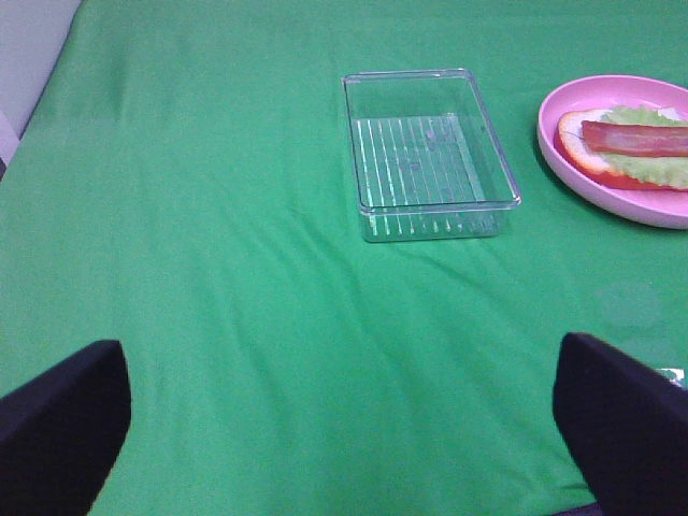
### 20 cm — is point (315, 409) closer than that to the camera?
Nope

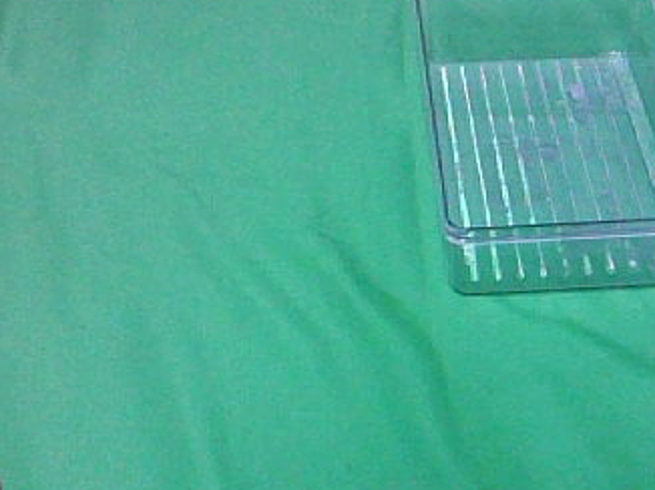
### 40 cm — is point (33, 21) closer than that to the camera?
Nope

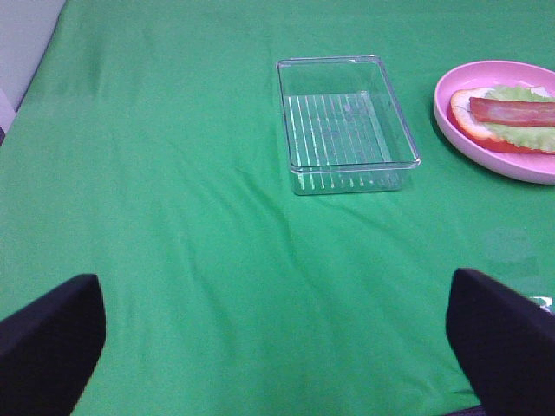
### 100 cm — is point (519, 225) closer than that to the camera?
Yep

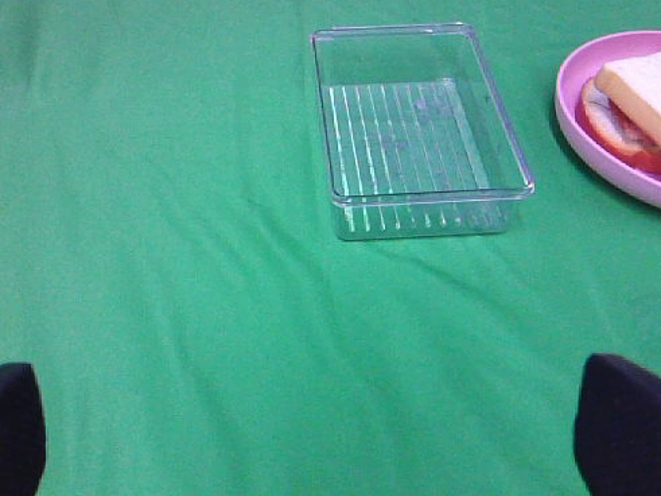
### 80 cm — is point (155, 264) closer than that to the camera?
Yep

